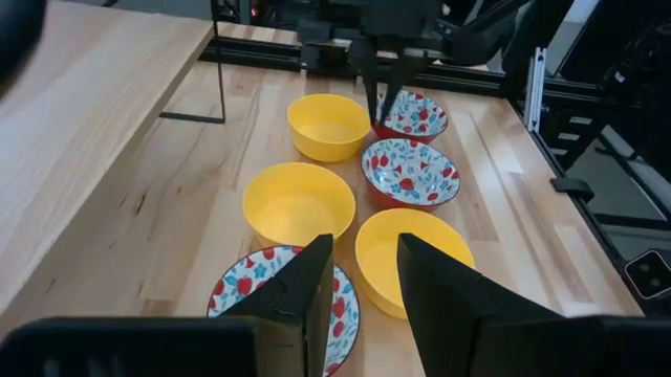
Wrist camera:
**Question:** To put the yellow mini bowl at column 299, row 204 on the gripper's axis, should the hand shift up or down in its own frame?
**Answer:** down

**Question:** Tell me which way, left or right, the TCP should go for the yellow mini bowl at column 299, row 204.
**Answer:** left

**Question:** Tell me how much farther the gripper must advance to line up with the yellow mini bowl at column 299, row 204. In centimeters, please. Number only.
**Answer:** 28.8

